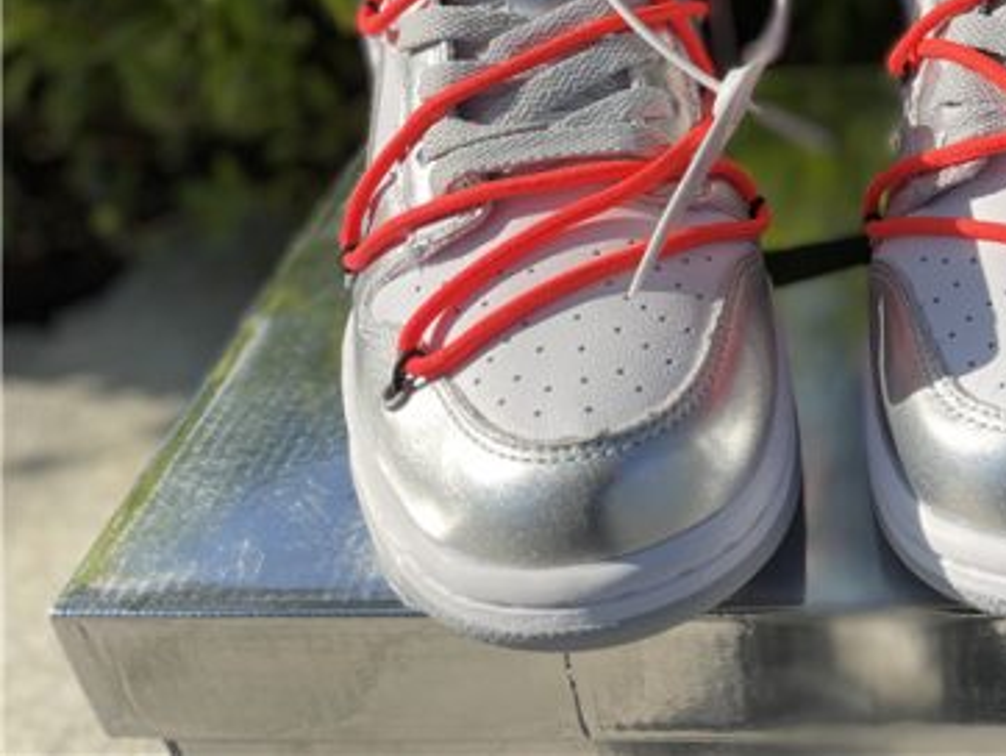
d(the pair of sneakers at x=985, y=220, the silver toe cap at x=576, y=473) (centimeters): 12.5
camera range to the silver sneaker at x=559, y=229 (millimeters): 617
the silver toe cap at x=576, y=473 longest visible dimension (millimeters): 93
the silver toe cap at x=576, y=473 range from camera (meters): 0.574
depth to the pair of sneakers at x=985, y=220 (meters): 0.627
